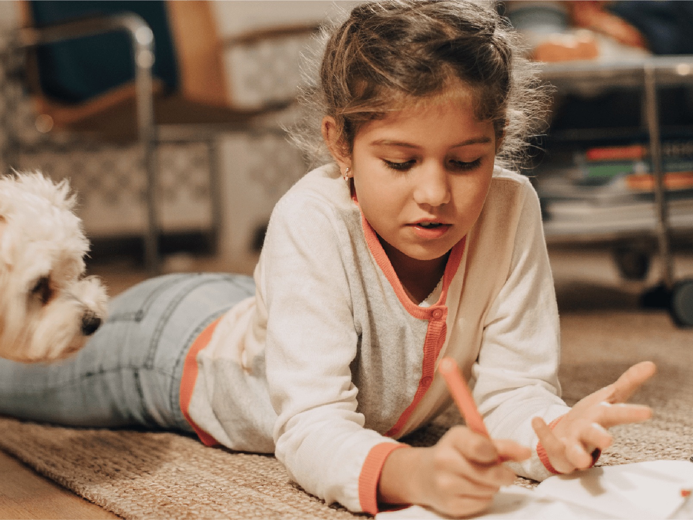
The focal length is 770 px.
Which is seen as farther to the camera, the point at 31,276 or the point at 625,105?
the point at 625,105

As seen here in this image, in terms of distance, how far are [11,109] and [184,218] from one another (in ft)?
2.38

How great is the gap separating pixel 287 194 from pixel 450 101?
20cm

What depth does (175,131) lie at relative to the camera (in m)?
2.58

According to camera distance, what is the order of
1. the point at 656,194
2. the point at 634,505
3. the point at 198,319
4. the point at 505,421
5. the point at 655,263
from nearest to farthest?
1. the point at 634,505
2. the point at 505,421
3. the point at 198,319
4. the point at 656,194
5. the point at 655,263

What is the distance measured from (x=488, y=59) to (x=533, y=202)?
170mm

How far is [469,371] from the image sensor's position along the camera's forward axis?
808 mm

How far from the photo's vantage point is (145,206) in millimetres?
2853

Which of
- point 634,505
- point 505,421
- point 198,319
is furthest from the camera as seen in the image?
point 198,319

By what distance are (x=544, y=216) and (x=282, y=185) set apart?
5.48 feet

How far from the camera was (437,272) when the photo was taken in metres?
0.76

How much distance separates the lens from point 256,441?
820 millimetres

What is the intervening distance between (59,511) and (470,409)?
40 cm

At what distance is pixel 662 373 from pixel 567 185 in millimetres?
562

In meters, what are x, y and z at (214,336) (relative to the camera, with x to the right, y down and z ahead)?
(-0.15, 0.09, 0.89)

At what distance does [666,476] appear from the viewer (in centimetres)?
66

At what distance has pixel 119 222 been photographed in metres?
2.83

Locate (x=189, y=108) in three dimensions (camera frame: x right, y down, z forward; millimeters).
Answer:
(-466, -448, 2257)

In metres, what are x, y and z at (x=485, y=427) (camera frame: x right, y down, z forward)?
(0.10, 0.12, 0.56)

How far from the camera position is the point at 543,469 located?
0.69m

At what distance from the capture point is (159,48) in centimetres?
250

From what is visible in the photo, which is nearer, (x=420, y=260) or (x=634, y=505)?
(x=634, y=505)
